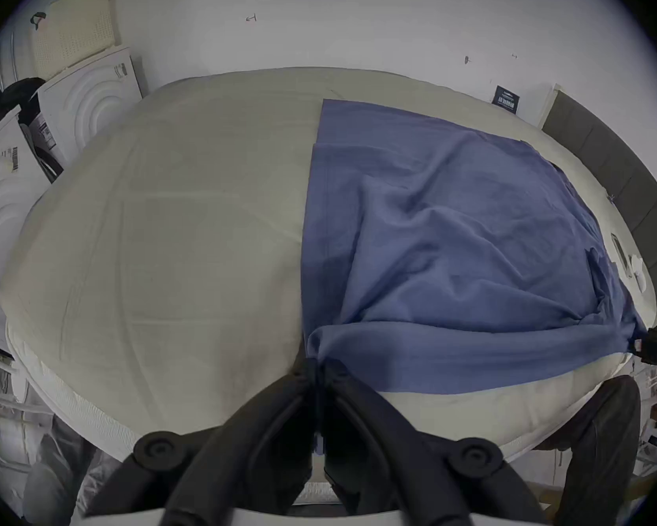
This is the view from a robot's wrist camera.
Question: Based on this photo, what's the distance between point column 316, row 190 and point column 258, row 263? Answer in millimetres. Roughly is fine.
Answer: 93 mm

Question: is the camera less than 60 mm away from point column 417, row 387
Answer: no

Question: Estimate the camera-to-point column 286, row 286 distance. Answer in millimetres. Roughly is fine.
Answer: 165 mm

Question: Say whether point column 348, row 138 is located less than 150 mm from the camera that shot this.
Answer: no

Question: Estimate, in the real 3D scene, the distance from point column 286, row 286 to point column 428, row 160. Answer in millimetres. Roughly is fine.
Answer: 240 mm

